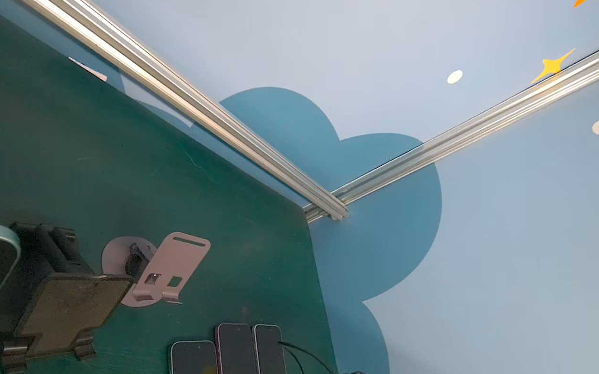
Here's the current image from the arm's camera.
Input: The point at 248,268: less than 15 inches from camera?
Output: Nope
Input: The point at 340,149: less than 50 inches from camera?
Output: Yep
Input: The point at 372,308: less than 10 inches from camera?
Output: Nope
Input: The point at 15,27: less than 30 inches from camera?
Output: Yep
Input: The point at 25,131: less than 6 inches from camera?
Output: Nope
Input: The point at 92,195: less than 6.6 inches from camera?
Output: Nope
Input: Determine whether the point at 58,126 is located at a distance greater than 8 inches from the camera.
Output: Yep
